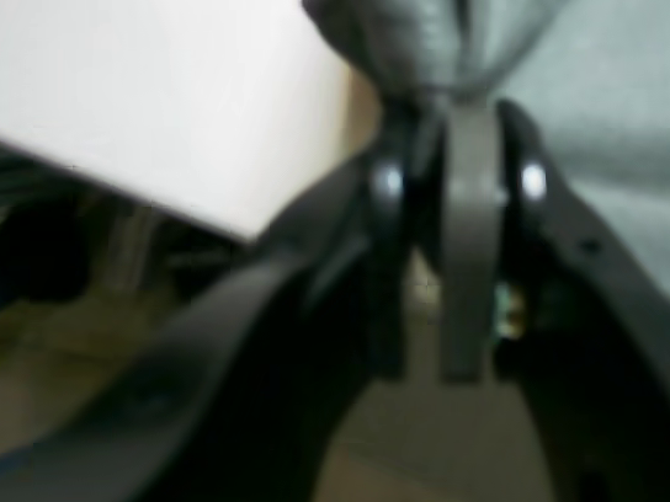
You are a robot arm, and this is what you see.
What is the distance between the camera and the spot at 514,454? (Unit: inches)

about 38.1 inches

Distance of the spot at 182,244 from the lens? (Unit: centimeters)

about 101.8 centimeters

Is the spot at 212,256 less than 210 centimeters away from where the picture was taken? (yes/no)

yes

